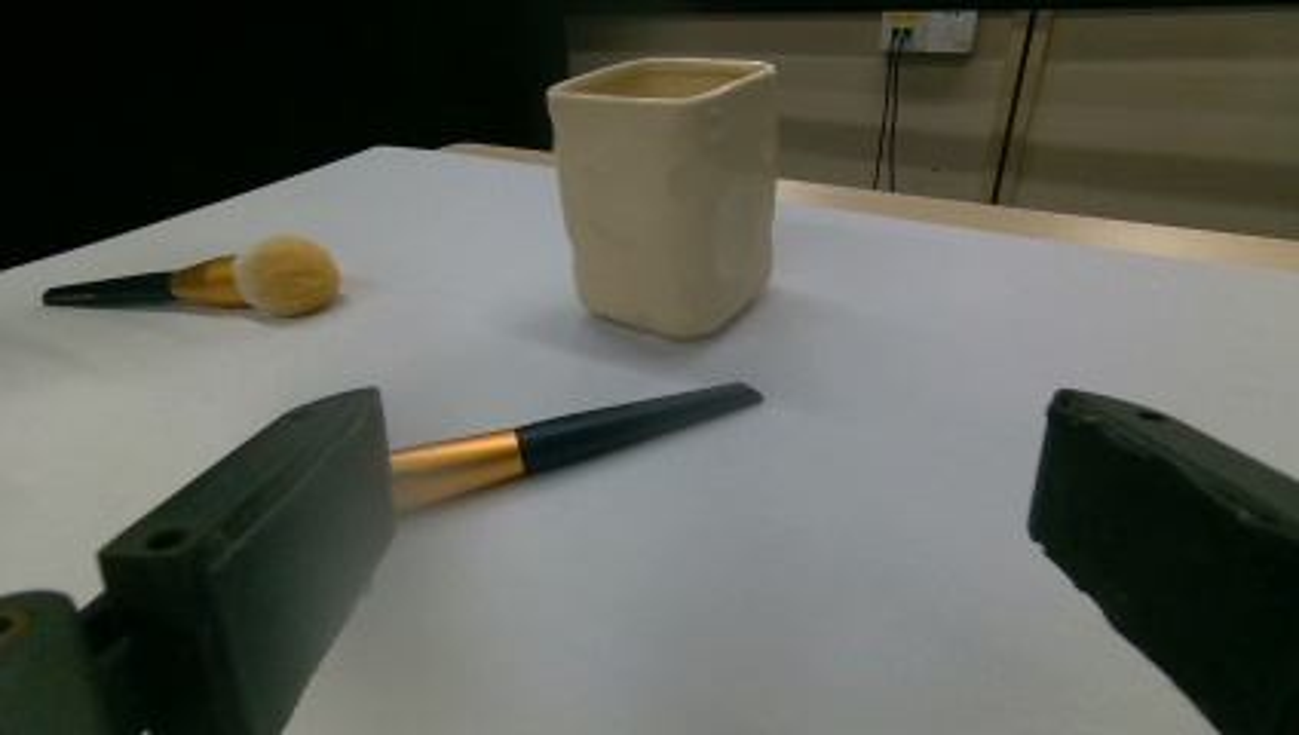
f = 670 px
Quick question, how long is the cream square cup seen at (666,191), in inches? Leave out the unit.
5.3
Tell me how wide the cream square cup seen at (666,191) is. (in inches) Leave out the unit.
3.8
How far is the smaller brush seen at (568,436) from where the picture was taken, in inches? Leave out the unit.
9.5
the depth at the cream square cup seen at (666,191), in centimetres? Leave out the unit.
26.4
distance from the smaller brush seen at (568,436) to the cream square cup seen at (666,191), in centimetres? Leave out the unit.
10.4
